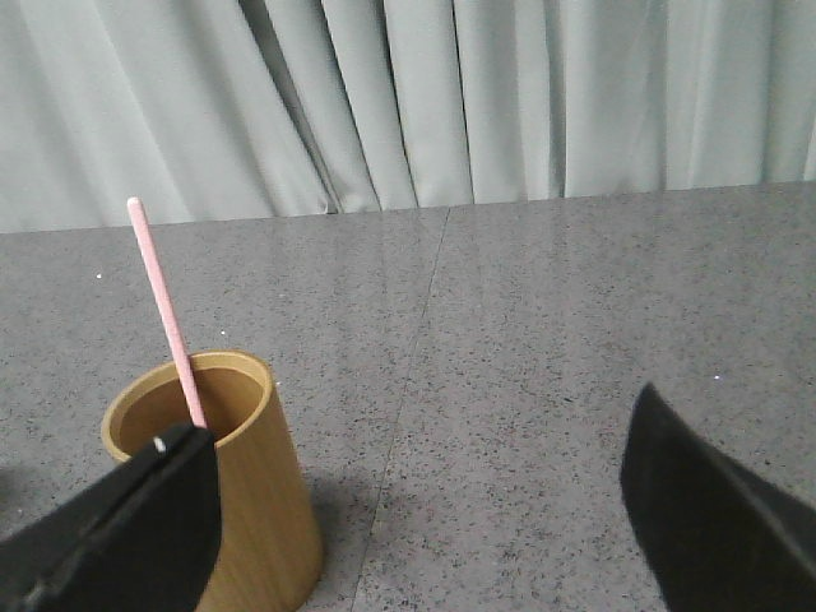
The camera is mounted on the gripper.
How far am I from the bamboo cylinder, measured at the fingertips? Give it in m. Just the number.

0.233

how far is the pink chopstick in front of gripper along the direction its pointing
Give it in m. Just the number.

0.172

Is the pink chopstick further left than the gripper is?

Yes.

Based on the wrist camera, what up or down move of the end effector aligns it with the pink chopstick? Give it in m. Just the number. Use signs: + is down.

-0.010

